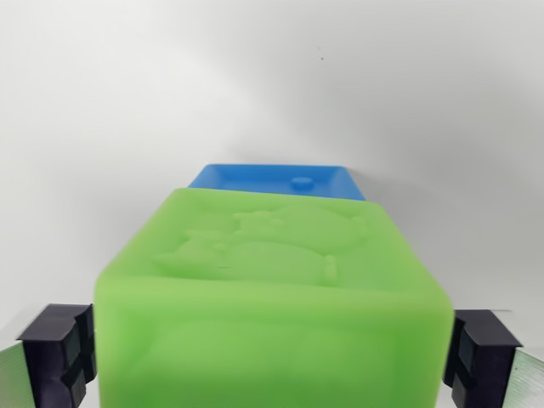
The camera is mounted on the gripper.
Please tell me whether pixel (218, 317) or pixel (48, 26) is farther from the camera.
pixel (48, 26)

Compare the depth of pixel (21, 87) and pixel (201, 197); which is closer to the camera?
pixel (201, 197)

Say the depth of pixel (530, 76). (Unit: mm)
152

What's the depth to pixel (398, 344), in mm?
67

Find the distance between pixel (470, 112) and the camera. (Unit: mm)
155

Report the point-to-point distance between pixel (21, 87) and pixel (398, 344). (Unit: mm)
155

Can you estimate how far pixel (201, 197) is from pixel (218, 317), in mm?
40

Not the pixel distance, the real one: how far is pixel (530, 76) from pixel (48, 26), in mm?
169

